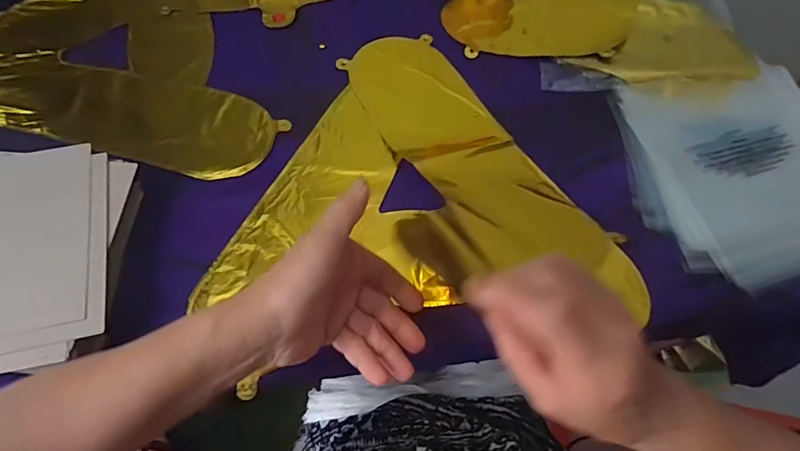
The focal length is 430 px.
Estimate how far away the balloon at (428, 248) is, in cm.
42.4
